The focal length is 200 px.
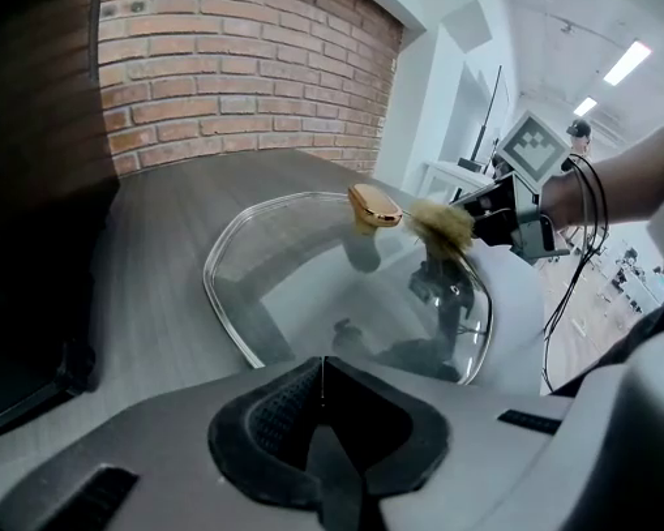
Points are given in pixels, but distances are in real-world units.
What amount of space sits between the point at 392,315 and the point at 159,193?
0.426 metres

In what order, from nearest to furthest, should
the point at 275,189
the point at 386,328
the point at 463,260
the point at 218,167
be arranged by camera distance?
the point at 386,328 → the point at 463,260 → the point at 275,189 → the point at 218,167

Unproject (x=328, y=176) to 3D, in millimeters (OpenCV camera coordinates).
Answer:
(-8, -206, 431)

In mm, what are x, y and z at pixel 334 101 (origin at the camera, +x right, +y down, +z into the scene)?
(18, -663, 651)

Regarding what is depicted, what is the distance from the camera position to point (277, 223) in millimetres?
246

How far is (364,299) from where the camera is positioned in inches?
6.83

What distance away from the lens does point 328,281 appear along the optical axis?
184 mm

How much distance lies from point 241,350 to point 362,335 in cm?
8.8

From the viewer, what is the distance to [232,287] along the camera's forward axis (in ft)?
0.525

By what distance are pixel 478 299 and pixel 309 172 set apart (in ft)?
1.373

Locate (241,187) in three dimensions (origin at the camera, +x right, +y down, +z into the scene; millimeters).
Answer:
(-166, -146, 328)

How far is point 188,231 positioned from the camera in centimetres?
20.9

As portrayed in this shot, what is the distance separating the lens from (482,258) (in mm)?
255

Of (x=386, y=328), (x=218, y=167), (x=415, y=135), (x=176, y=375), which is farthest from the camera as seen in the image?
(x=415, y=135)

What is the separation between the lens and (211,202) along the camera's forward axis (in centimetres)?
27.0

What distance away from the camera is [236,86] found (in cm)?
41.0

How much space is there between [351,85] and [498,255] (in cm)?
85.0

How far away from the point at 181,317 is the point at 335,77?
909 mm

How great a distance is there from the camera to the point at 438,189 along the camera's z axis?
4.978 feet

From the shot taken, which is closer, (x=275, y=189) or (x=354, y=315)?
(x=354, y=315)

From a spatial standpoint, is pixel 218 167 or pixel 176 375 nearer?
pixel 176 375

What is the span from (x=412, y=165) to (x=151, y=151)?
44.96 inches

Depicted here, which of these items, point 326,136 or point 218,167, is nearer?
point 218,167
